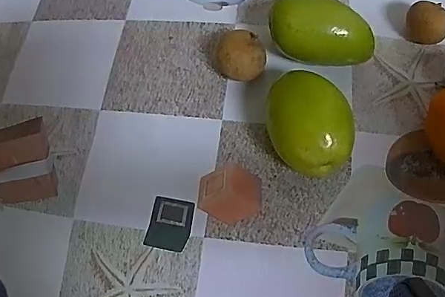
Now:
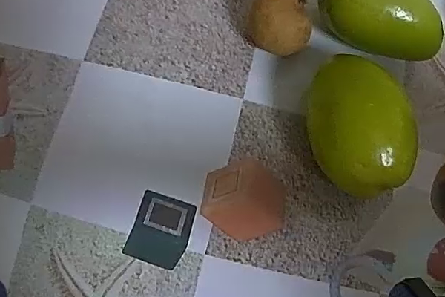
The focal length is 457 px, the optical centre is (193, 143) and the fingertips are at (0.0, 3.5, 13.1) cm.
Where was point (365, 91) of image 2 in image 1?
[299, 96]
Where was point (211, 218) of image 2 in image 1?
[206, 210]
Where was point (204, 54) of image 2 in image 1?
[189, 91]
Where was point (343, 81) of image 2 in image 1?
[283, 93]
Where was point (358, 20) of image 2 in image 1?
[299, 42]
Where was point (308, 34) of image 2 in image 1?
[264, 60]
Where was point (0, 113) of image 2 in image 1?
[43, 157]
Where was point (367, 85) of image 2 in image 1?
[301, 92]
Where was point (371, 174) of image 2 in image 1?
[315, 156]
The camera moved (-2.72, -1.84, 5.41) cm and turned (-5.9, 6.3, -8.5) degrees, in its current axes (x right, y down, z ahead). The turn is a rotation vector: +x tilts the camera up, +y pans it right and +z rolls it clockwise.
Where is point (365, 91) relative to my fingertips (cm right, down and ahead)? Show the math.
Same point in image 1: (299, 96)
Lens distortion: noticeable, but triangulation still works here
Corrected for the turn = (299, 96) rotated by (5.9, -6.3, 8.5) degrees = (258, 62)
Disparity in x = 258 - 365 = -107 px
Pixels from centre = 258 - 193 = 65 px
Depth = (focal length × move right - pixels from centre × move ahead) / disparity = (457 × (-2.72) - 65 × 5.41) / (-107) = (-1243.04 - 351.65) / (-107) = -1594.69 / (-107) = 14.9 cm
Right of the camera ≈ 5.9 cm
Down from the camera ≈ -1.8 cm
Offset = (right, down, depth) - fingertips = (5.9, -1.8, 14.9) - (0.0, 3.5, 13.1) = (5.9, -5.3, 1.8) cm
Is that point where the fingertips would close? no
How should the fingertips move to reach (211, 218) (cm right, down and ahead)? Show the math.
Same point in image 1: (206, 210)
Lens distortion: small
Corrected for the turn = (206, 210) rotated by (5.9, -6.3, 8.5) degrees = (149, 160)
Disparity in x = 149 - 211 = -62 px
Pixels from centre = 149 - 193 = -44 px
Depth = (focal length × move right - pixels from centre × move ahead) / disparity = (457 × (-2.72) - (-44) × 5.41) / (-62) = (-1243.04 - (-238.04)) / (-62) = -1005 / (-62) = 16.2 cm
Right of the camera = (x - centre x) × depth / focal length = (211 - 193) × 16.2 / 457 = 0.6 cm
Down from the camera = (y - centre y) × depth / focal length = (218 - 143) × 16.2 / 457 = 2.7 cm
Offset = (right, down, depth) - fingertips = (0.6, 2.7, 16.2) - (0.0, 3.5, 13.1) = (0.6, -0.8, 3.1) cm
Is that point where the fingertips would close? no
